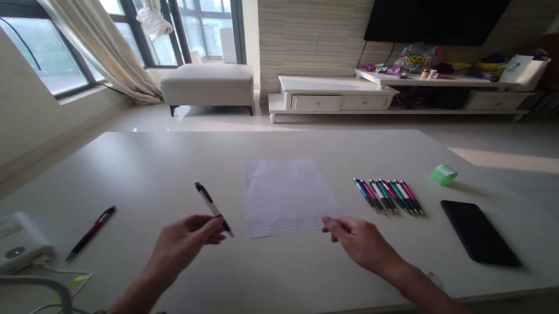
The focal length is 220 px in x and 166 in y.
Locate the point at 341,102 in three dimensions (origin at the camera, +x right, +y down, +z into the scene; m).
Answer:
(0.479, -0.563, 1.661)

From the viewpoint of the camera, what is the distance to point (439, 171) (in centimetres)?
56.8

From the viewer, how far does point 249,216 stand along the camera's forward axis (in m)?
0.490

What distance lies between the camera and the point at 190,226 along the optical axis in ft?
1.173

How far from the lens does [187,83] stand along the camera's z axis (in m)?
1.548

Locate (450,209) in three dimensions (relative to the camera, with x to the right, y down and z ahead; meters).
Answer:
(0.385, 0.155, 0.485)

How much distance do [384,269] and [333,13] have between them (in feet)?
6.786

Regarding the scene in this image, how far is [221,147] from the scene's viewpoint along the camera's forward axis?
6.568ft

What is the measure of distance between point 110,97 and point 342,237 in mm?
2251

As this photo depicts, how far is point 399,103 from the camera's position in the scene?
185.7 cm

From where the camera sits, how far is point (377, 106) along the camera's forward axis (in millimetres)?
1720

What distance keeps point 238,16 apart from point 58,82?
5.559 feet

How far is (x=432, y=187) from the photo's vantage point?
551mm

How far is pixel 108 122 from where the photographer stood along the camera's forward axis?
1.923m

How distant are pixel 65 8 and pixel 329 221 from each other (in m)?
2.031

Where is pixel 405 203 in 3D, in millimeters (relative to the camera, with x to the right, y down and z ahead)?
(290, 140, 502)
